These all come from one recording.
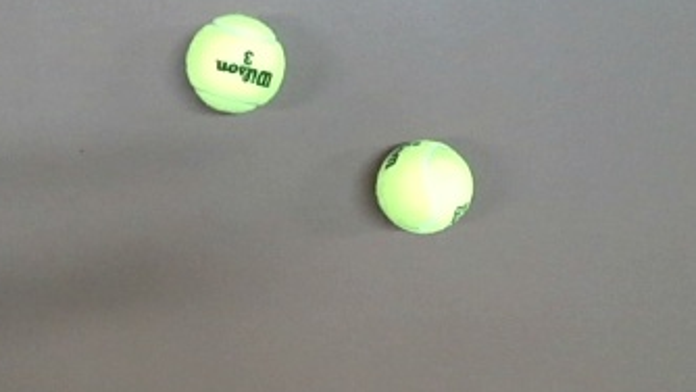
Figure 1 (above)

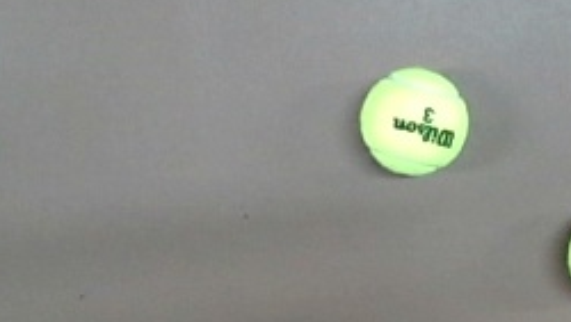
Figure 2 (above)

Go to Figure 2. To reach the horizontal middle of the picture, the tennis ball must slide left.
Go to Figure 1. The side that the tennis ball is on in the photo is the left.
